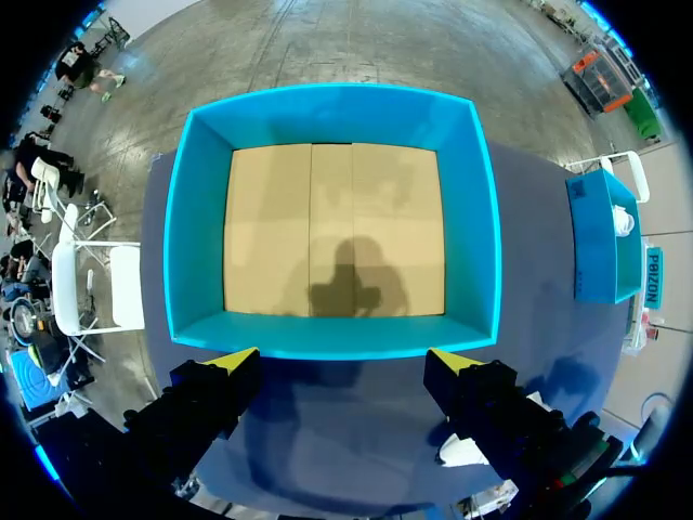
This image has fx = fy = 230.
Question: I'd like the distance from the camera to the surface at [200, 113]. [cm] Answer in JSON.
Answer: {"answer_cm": 21.2}

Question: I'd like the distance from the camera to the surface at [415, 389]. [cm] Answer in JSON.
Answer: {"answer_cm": 34.4}

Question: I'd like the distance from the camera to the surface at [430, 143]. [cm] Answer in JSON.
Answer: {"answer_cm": 31.6}

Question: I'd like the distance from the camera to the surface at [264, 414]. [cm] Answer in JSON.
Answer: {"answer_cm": 34.3}

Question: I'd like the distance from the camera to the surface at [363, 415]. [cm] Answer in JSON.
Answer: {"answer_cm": 34.4}

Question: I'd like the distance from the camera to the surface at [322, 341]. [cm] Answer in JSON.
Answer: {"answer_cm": 23.3}

